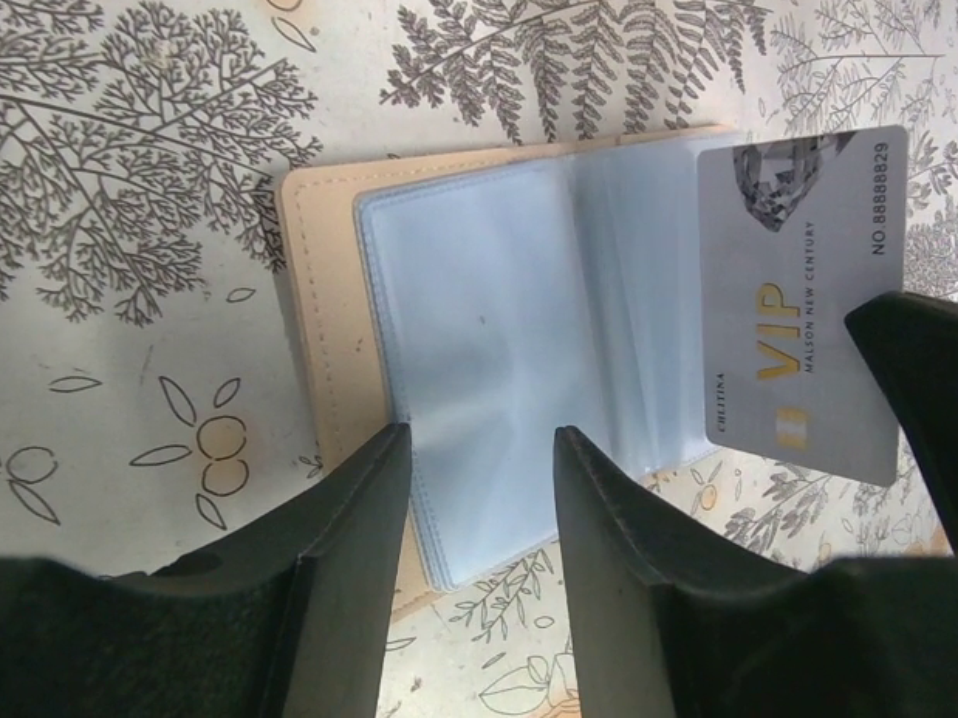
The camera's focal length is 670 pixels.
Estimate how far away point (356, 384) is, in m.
0.146
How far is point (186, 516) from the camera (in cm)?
12.8
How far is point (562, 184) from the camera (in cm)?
17.2
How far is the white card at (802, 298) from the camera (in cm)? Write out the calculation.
Actual span ≈ 8.1 cm
Edge pixels: (802, 138), (802, 464)
Apparent span = 464 - 138 = 326 px
Distance from the camera = focal length * actual span / apparent span = 670 * 8.1 / 326 = 16.6 cm
